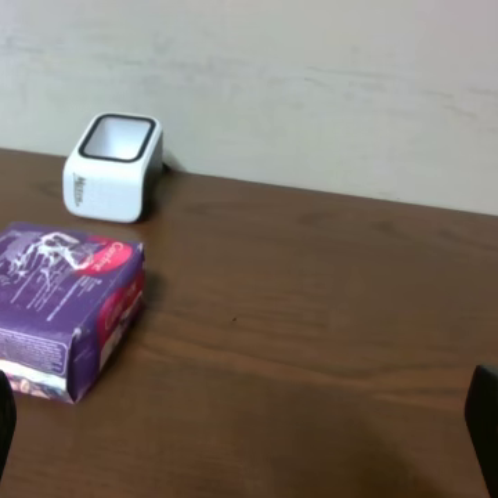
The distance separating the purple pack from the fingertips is 21.4 centimetres.
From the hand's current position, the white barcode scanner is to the left.
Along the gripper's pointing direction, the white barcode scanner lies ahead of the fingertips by 38.1 centimetres.
